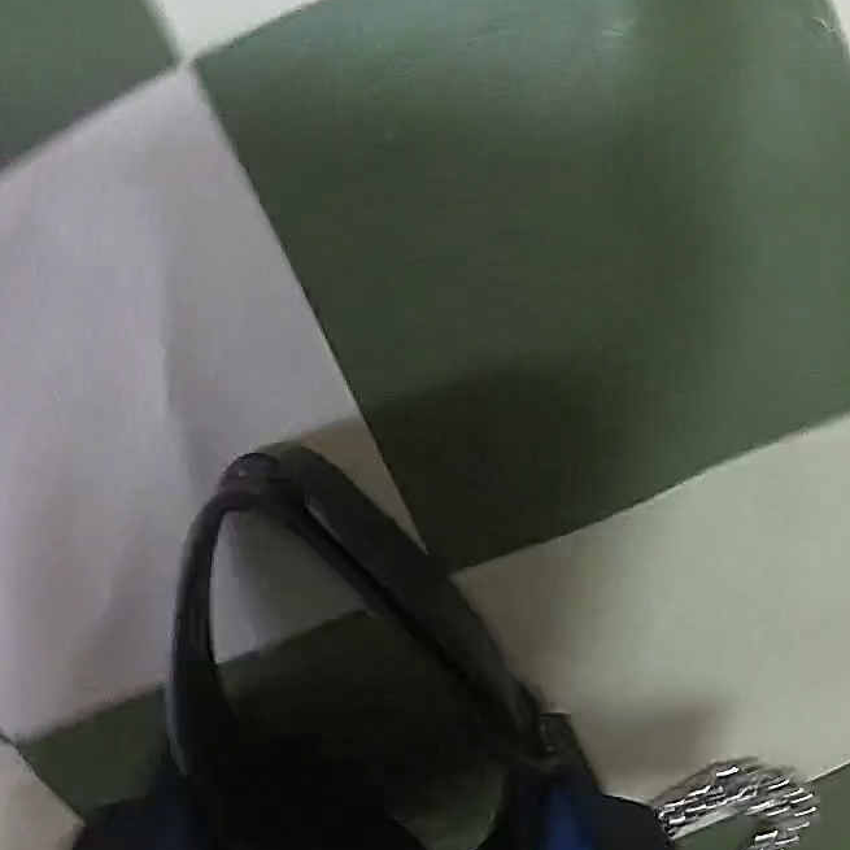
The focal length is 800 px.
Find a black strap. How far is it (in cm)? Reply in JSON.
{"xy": [301, 846], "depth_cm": 11.0}
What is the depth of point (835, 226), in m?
0.085
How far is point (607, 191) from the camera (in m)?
0.084
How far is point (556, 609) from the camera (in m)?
0.110
